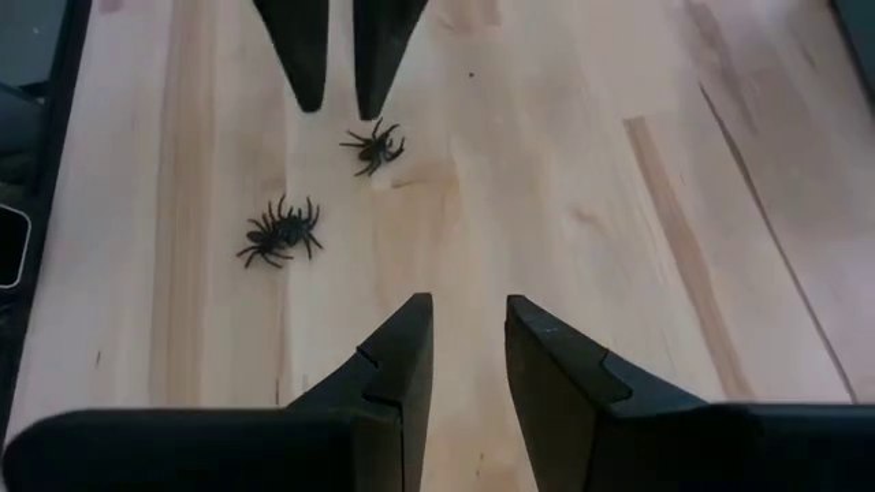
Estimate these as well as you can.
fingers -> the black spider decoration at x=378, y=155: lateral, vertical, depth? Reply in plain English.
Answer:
Roughly 4.1 cm to the left, 1.8 cm up and 14.1 cm forward.
